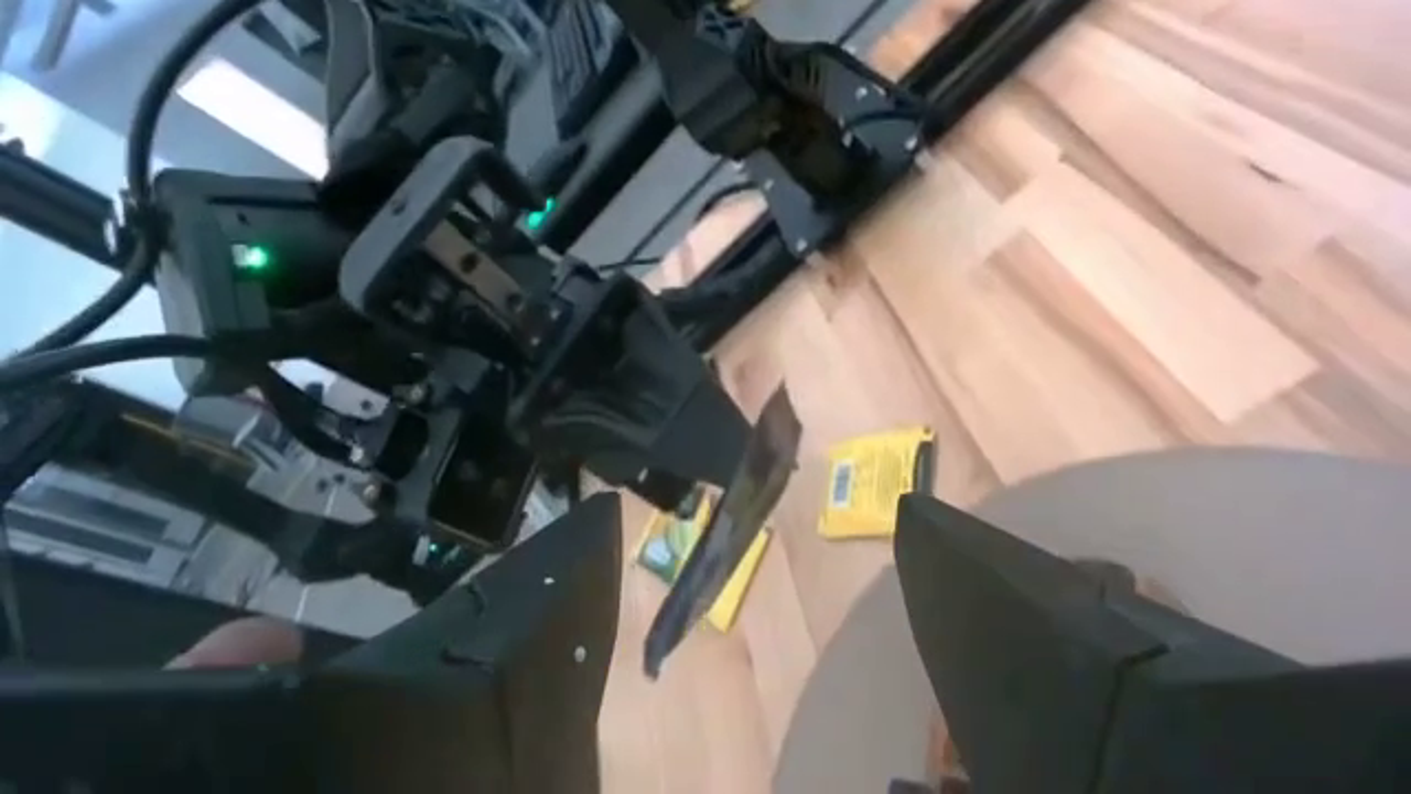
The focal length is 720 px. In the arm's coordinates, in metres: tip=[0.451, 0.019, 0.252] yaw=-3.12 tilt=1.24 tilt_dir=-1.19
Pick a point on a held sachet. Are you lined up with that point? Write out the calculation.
Held sachet: at (726, 530)
Going straight down, the gripper lands: below the picture
Gap right in the picture ≈ -0.056 m
Gap up in the picture ≈ 0.046 m
Picture right, in the arm's axes = (cos(yaw), sin(yaw)) = (cos(-3.12), sin(-3.12)) = (-1.000, -0.022)
Picture up, in the arm's axes = (-sin(yaw), cos(yaw)) = (0.022, -1.000)
Move = gap right × picture right + gap up × picture up = -0.056 × (-1.000, -0.022) + 0.046 × (0.022, -1.000) = (0.057, -0.045) m
Goal = tip + move = (0.451, 0.019) + (0.057, -0.045) = (0.508, -0.026) m
Length of the move = √(0.057² + (-0.045)²) = 0.073 m
Lined up (within 0.02 m)? 0.073 ≥ 0.02, so no
